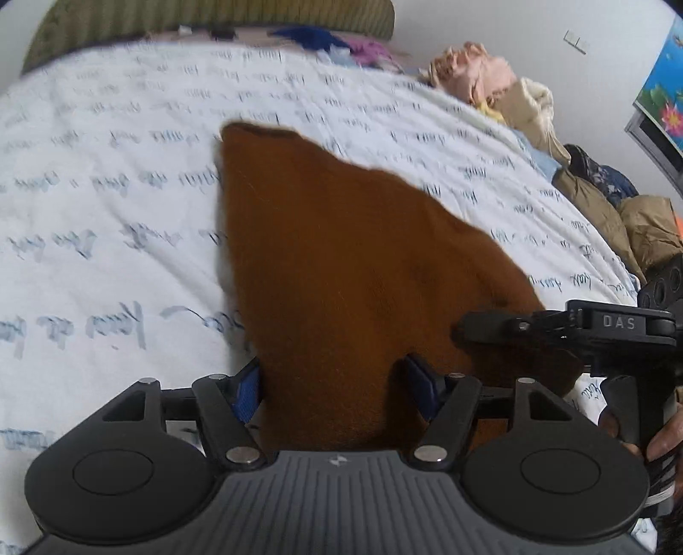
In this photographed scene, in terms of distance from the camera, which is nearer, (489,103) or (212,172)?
(212,172)

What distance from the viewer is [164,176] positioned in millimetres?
216

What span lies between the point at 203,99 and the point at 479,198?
354 mm

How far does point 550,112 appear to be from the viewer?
2.431 feet

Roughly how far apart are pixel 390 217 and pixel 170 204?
0.525 ft

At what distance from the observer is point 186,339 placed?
153mm

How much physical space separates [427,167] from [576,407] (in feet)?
1.017

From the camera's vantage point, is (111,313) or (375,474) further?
(111,313)

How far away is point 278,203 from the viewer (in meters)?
0.203

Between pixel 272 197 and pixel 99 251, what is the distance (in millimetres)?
123

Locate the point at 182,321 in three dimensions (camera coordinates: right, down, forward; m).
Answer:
(-0.086, 0.021, 0.158)

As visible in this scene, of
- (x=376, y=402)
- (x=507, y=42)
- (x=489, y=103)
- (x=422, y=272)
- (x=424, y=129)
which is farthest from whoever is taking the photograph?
(x=507, y=42)

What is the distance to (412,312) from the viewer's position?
173 millimetres

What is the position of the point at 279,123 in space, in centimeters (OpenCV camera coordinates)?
(-6.7, -17.8, 31.9)

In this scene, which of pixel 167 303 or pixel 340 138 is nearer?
pixel 167 303

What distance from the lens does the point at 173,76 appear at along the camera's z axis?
1.039 feet

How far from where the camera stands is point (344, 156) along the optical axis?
313 millimetres

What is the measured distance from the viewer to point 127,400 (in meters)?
0.076

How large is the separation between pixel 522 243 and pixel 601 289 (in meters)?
0.155

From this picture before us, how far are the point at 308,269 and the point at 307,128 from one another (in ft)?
0.753

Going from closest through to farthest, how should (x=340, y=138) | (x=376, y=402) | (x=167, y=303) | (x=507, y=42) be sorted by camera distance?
1. (x=376, y=402)
2. (x=167, y=303)
3. (x=340, y=138)
4. (x=507, y=42)

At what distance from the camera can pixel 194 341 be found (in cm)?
15.4

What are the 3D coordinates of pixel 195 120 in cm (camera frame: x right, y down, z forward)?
(-14.8, -16.8, 27.4)
